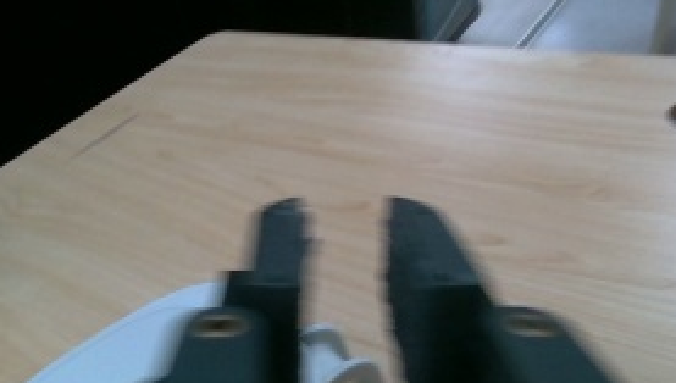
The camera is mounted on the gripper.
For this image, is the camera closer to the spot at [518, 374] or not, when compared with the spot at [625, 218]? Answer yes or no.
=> yes
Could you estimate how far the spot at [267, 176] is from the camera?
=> 407 millimeters
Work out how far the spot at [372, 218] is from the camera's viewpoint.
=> 344 millimeters
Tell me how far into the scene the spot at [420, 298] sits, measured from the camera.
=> 78 millimeters
